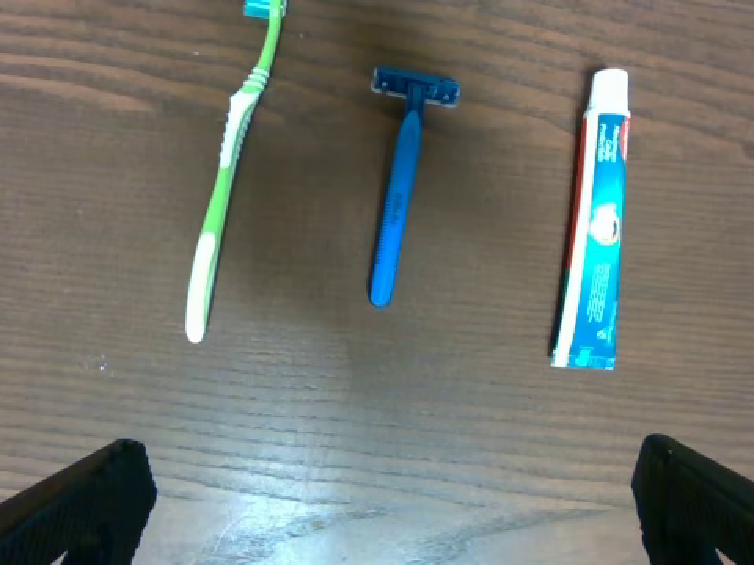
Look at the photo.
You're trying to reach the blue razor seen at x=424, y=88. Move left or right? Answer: right
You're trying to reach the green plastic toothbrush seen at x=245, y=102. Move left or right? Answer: left
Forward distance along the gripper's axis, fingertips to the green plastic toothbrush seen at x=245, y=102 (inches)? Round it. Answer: 7 inches
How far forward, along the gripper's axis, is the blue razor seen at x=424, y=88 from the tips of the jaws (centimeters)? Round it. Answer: 19 centimeters
